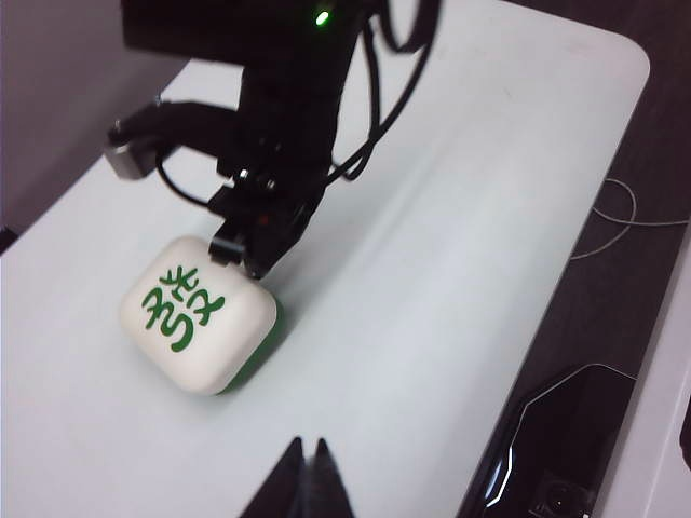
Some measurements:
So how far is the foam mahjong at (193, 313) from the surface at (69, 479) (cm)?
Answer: 15.3
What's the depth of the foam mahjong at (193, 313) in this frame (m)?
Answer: 0.338
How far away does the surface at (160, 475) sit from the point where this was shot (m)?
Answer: 0.348
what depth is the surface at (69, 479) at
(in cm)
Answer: 35.2
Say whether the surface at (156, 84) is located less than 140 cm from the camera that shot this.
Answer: Yep.
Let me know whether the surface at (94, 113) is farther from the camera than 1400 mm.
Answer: Nope.
